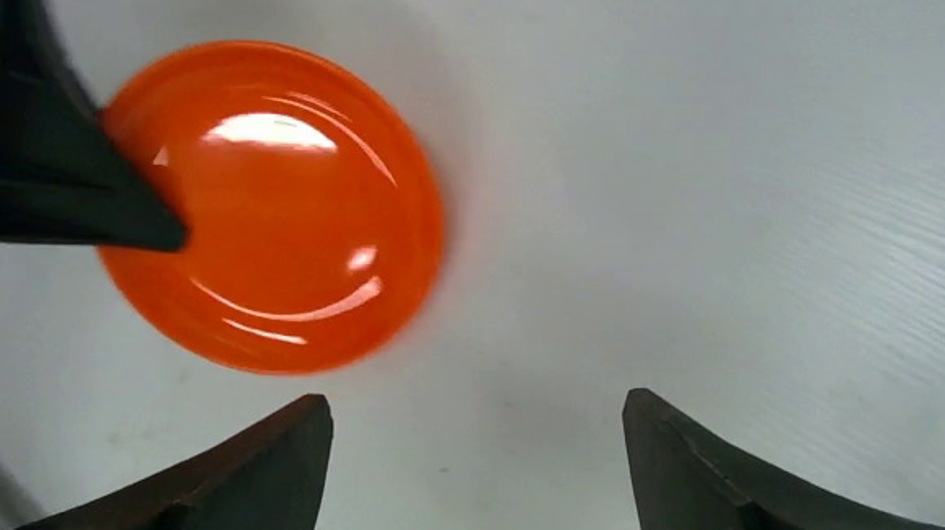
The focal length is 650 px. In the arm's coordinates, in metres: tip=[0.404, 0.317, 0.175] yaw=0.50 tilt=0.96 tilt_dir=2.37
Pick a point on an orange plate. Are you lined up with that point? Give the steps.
Orange plate: at (297, 181)
Where the gripper would land if lowered straight down: (613, 372)
Gap right in the image ≈ -0.128 m
Gap up in the image ≈ 0.085 m
Image right, in the arm's axes = (cos(yaw), sin(yaw)) = (cos(0.50), sin(0.50)) = (0.878, 0.479)
Image up, in the arm's axes = (-sin(yaw), cos(yaw)) = (-0.479, 0.878)
Move = gap right × image right + gap up × image up = -0.128 × (0.878, 0.479) + 0.085 × (-0.479, 0.878) = (-0.153, 0.013) m
Target = tip + move = (0.404, 0.317) + (-0.153, 0.013) = (0.251, 0.330) m
Distance to move = √((-0.153)² + 0.013²) = 0.154 m
Lined up (within 0.02 m)? 0.154 ≥ 0.02, so no
